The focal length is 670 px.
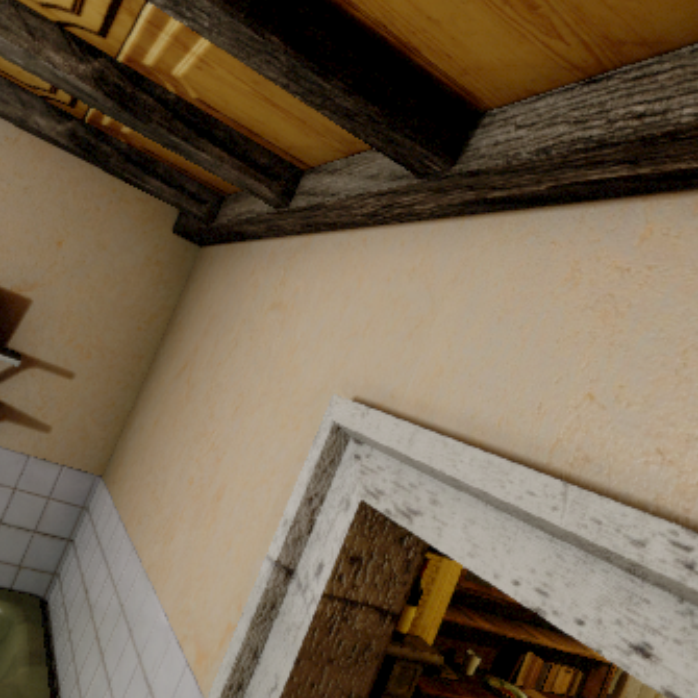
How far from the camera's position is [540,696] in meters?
4.62

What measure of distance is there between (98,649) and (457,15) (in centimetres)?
246

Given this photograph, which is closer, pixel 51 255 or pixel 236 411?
pixel 236 411

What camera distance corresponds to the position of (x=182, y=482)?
7.98ft

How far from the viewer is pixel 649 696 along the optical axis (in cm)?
576

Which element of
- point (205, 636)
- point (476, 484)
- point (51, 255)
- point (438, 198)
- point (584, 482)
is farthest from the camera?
point (51, 255)

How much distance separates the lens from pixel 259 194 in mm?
2128

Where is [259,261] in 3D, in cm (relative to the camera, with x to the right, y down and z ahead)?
(-36, -35, 267)

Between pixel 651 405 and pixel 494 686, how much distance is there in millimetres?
4100

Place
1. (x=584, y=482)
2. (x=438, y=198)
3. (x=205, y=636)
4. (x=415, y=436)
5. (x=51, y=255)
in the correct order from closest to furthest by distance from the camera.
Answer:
(x=584, y=482)
(x=415, y=436)
(x=438, y=198)
(x=205, y=636)
(x=51, y=255)

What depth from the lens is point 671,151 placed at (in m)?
0.96

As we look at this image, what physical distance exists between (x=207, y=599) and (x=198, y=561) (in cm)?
17

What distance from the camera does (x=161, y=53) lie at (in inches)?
65.3

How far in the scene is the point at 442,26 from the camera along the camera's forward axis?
1107 millimetres

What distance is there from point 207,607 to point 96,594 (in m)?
1.16

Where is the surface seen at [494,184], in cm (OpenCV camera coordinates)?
(28, -32, 131)

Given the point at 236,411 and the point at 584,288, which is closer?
the point at 584,288

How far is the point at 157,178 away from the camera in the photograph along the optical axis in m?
2.71

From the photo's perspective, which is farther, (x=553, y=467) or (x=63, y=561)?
(x=63, y=561)

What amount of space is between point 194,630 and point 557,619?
1268 millimetres

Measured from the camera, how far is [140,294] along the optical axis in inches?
137

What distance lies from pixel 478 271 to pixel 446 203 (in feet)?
0.64

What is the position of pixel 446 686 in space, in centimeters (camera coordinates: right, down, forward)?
(60, 208, 405)
